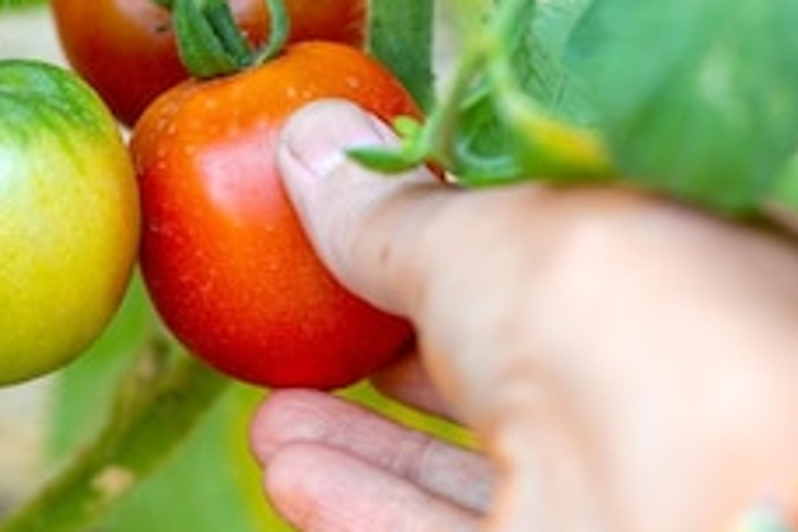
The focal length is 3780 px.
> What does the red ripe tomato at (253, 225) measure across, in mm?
Best guess: 51 mm.
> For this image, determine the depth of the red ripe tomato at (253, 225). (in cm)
About 64.4 cm from the camera.
